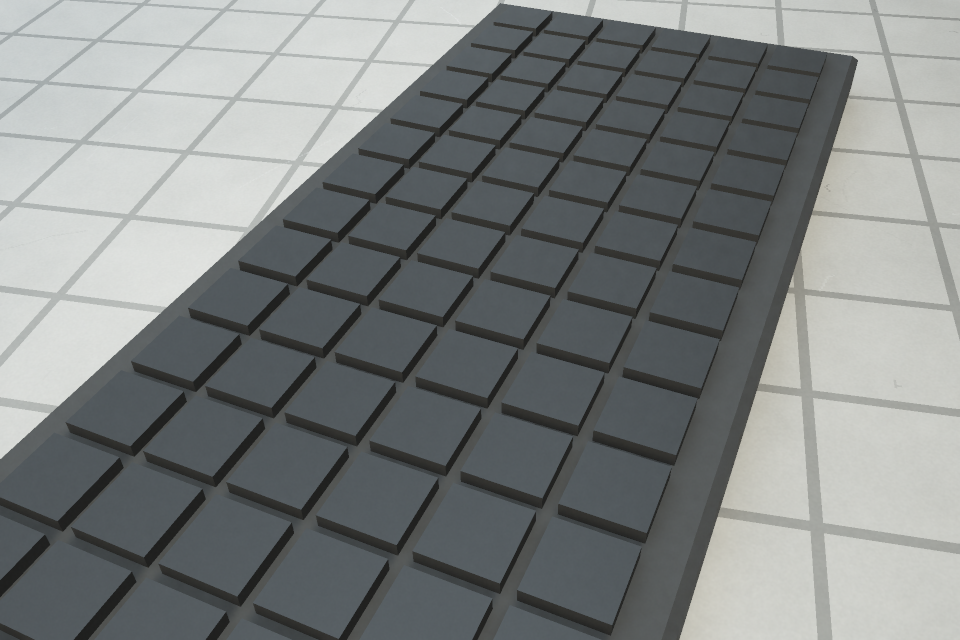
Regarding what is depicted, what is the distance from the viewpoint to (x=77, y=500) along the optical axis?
165mm

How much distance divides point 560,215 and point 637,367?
5.7 centimetres

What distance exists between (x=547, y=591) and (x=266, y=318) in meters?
0.094

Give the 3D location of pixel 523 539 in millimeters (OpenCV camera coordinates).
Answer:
(7, 37, 158)

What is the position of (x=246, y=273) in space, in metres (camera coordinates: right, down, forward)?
(-0.054, -0.011, 0.216)

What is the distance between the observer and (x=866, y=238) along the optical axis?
25.0 centimetres

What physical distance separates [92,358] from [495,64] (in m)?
0.155

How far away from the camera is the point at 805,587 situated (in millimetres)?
168

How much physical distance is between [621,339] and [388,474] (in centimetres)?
5.9

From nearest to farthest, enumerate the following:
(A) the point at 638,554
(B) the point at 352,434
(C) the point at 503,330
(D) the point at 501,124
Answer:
(A) the point at 638,554 < (B) the point at 352,434 < (C) the point at 503,330 < (D) the point at 501,124

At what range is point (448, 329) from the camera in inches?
8.01

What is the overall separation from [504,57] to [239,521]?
19.2 centimetres

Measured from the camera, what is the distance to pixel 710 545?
175 millimetres

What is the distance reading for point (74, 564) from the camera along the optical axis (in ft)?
0.508

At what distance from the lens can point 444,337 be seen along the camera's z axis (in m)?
0.197

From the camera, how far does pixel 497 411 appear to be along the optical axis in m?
0.184

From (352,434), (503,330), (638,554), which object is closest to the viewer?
(638,554)

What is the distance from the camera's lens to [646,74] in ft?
0.959

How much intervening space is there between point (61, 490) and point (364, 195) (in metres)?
0.108

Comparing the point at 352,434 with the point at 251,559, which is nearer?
the point at 251,559

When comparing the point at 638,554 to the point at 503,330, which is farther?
the point at 503,330

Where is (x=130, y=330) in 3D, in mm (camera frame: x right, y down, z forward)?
(-86, 3, 227)
